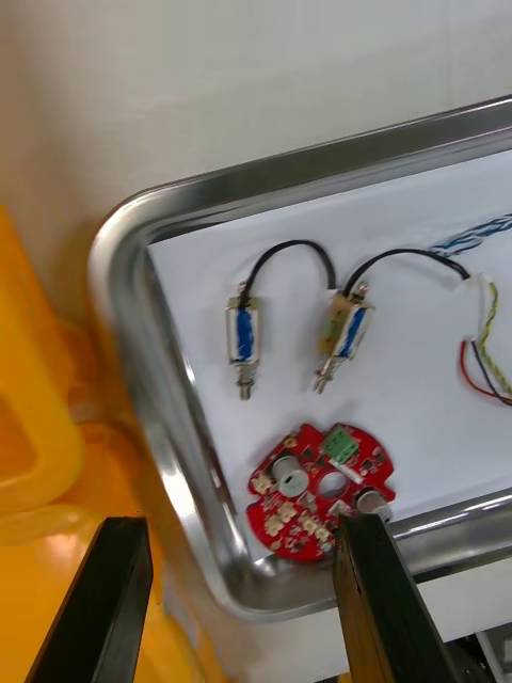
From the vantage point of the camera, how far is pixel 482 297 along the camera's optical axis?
0.714 ft

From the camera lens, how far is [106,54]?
0.161 meters

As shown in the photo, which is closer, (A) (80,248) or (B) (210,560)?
(A) (80,248)

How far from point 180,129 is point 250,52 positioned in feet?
0.133

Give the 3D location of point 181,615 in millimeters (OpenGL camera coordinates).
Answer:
(-38, -170, -248)

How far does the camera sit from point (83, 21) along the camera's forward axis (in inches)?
6.16

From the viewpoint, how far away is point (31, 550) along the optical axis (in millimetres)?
243

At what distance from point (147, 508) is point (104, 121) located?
201 mm

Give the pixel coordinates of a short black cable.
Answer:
(301,242)

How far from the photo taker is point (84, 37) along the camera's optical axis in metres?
0.158

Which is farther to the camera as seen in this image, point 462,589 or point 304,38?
point 462,589

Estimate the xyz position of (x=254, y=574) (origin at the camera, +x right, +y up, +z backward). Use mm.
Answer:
(5, -152, -259)

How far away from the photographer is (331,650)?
319mm

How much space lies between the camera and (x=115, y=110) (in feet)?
0.552

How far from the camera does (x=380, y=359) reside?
0.734ft

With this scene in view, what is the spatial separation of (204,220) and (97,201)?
4.6 cm

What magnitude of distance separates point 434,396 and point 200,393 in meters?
0.133

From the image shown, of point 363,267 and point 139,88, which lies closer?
point 139,88
